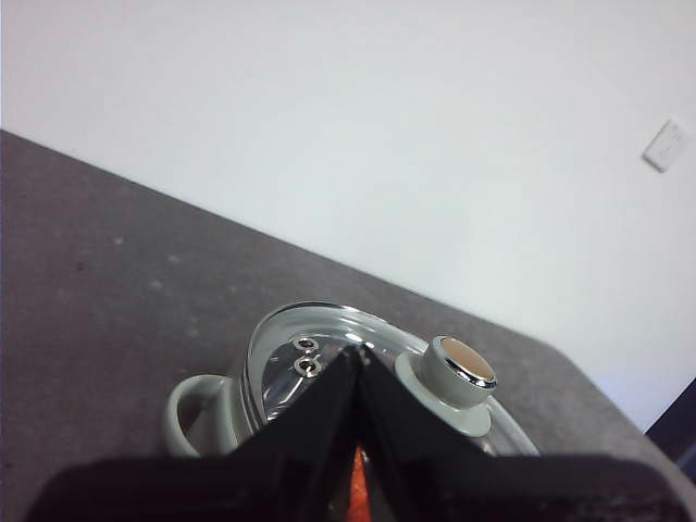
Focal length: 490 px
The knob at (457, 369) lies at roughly 11 in from the camera.
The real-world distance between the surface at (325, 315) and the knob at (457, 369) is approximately 5 in.
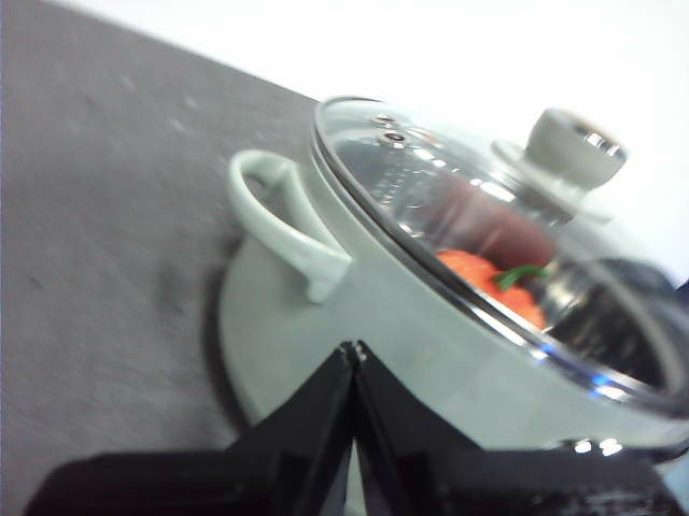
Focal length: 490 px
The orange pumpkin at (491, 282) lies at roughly 11 in from the camera.
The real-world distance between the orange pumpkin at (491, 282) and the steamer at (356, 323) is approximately 5 in.
